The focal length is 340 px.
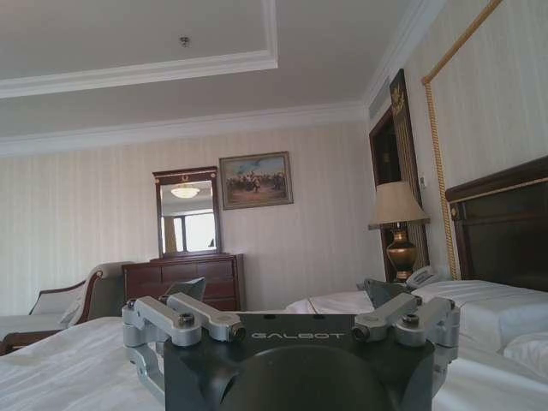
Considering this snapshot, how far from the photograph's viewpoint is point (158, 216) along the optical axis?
3.63 meters

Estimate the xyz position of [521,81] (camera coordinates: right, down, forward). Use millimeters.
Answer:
(1012, -509, 1342)

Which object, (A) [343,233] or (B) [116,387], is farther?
(A) [343,233]

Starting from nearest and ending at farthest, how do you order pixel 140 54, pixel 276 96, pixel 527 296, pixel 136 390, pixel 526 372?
pixel 526 372, pixel 136 390, pixel 527 296, pixel 140 54, pixel 276 96

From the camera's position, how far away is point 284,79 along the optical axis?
3.07 m

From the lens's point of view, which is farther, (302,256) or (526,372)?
(302,256)

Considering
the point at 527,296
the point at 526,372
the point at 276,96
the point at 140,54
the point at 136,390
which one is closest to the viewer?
the point at 526,372

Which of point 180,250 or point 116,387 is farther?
point 180,250

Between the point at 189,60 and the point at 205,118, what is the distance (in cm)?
97.0

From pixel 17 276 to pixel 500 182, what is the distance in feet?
14.68

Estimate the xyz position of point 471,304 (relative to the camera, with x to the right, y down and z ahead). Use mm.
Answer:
(713, 344, 1184)

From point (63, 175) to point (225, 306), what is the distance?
2.41 m

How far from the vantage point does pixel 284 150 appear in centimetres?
370.8

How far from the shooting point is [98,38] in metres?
2.41

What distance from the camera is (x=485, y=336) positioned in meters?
1.04

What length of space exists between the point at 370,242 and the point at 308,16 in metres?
2.26

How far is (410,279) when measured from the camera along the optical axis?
2077mm

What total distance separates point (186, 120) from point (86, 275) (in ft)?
6.66

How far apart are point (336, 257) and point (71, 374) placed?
9.494 ft

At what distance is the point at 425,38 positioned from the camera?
2.15 meters

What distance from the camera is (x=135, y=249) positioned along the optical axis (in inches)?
144.01

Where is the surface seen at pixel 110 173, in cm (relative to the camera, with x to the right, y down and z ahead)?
(-179.6, -38.8, 376.0)

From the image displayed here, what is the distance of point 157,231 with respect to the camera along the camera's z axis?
3665mm
